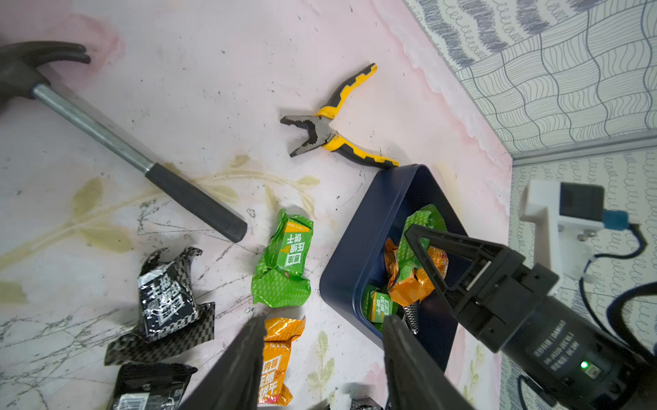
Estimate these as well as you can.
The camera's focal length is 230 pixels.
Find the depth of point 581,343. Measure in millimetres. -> 153
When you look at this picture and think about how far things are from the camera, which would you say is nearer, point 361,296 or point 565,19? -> point 361,296
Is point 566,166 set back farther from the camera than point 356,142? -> yes
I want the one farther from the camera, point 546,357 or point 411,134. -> point 411,134
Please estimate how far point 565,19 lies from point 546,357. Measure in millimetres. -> 501
